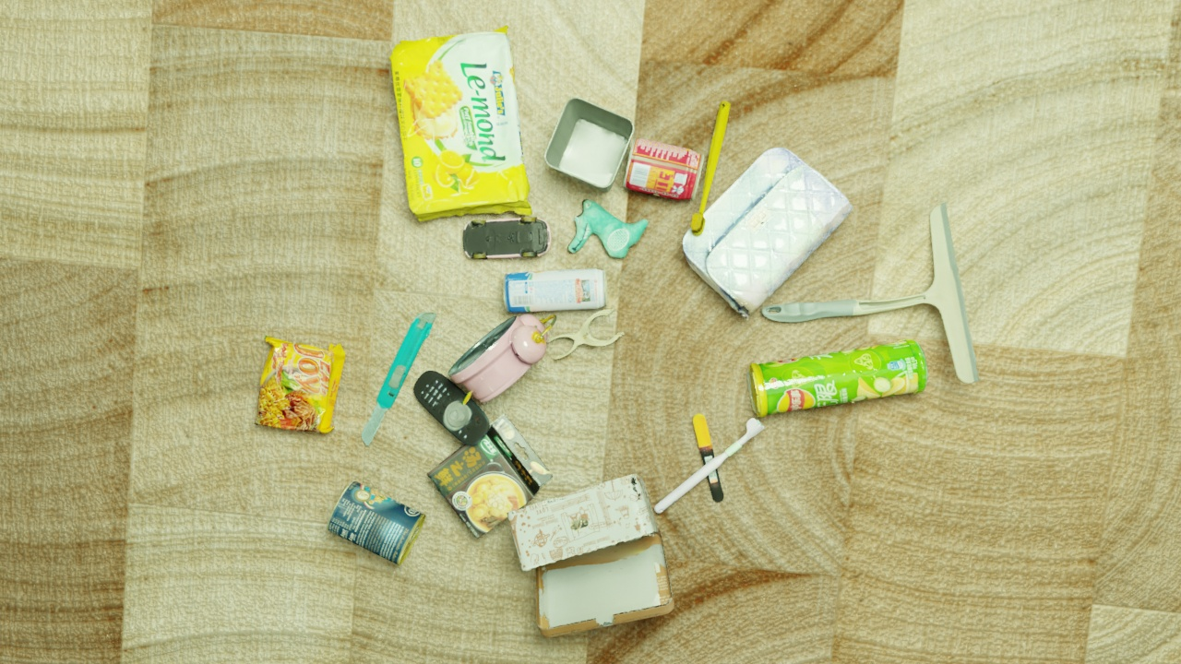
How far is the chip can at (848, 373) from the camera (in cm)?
109.4
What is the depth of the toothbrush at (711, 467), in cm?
112.5
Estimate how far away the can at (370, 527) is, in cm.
114.3
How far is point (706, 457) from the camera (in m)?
1.133
